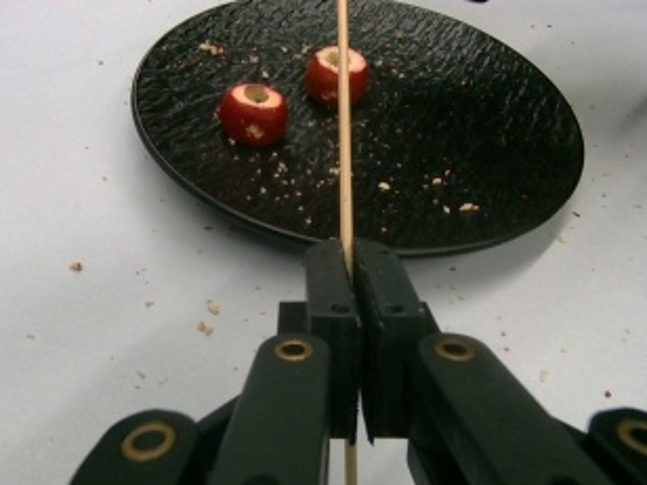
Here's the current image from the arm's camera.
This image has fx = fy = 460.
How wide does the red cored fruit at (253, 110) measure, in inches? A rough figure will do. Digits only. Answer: 1
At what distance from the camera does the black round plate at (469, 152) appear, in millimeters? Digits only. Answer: 212
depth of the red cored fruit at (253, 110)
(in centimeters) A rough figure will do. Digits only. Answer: 19
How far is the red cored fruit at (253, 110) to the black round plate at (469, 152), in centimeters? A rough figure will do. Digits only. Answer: 10
